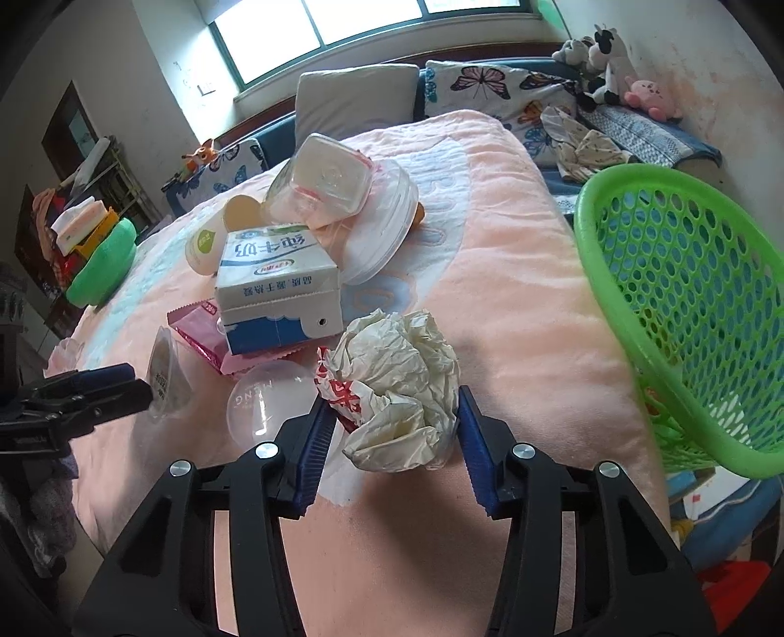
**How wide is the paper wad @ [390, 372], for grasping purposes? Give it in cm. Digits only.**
5.2

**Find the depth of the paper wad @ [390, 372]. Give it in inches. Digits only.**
4.1

